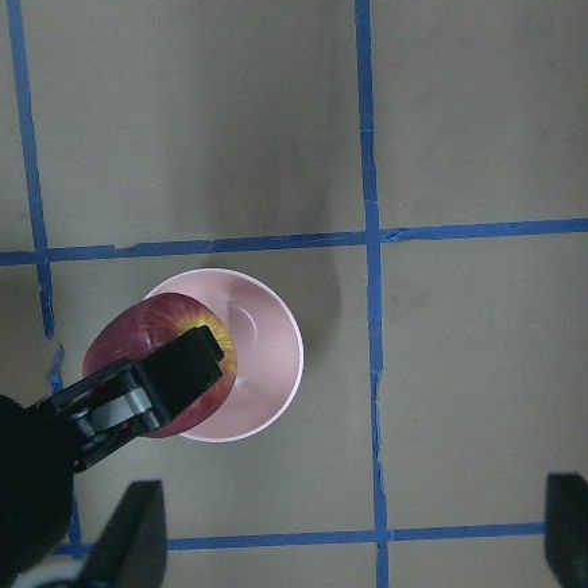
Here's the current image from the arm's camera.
Which way, and how far, should the hand shift sideways to be centered on the apple? Use metres. Roughly is fine. Leave out the unit. Positive means right. -> -0.09
how far forward must the claw go to be level with the apple
Use metres. Roughly is fine. Leave out the unit. -> 0.17
